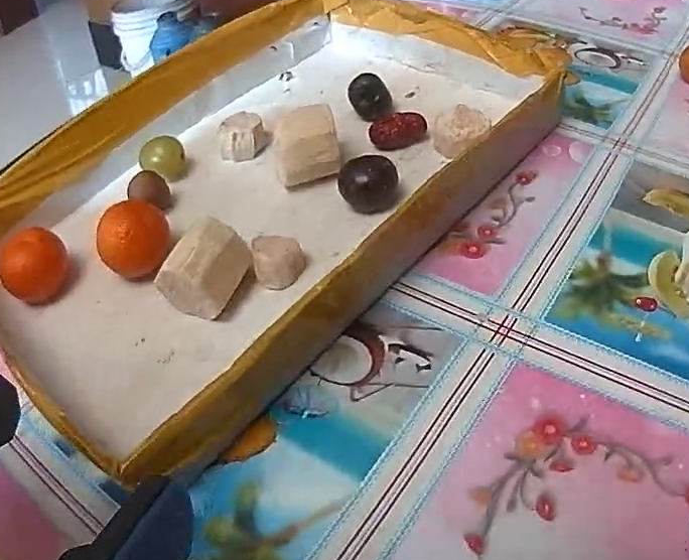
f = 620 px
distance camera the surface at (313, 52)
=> Around 400 mm
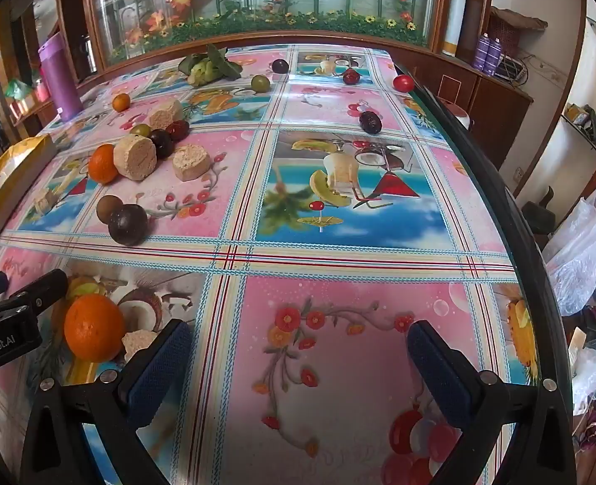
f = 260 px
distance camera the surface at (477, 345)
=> Around 101 mm
